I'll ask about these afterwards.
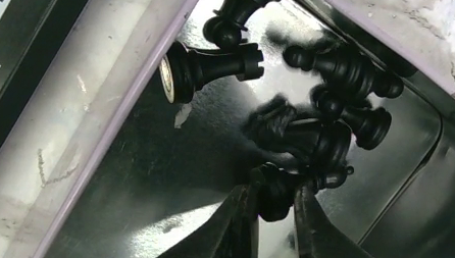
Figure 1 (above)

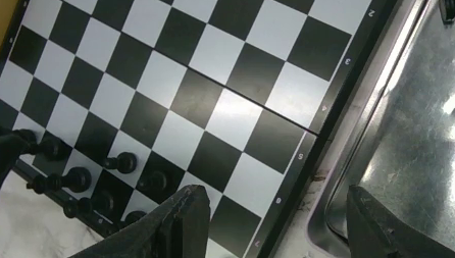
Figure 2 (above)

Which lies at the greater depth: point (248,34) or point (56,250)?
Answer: point (56,250)
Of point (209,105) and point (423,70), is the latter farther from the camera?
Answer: no
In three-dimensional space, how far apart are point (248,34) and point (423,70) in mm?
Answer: 113
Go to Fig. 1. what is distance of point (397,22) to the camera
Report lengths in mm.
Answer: 145
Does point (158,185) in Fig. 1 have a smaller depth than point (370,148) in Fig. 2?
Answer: yes
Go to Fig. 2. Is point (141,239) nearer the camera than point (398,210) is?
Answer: yes
